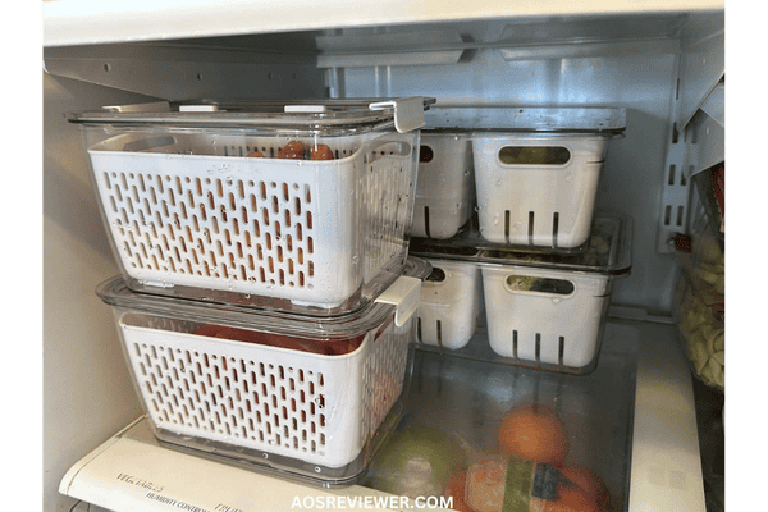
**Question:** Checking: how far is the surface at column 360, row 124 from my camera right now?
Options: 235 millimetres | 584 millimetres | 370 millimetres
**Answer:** 584 millimetres

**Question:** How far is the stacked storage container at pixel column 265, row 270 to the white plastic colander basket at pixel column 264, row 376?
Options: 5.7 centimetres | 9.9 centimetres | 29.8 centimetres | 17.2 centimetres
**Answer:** 9.9 centimetres

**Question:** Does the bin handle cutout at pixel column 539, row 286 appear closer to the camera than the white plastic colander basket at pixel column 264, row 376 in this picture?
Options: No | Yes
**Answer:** No

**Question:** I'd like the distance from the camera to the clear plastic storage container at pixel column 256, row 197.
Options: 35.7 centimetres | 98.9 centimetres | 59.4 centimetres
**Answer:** 59.4 centimetres

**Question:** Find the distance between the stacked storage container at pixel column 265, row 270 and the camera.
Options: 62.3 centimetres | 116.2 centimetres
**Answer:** 62.3 centimetres

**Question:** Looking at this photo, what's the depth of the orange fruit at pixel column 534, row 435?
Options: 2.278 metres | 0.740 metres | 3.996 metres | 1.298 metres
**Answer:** 0.740 metres

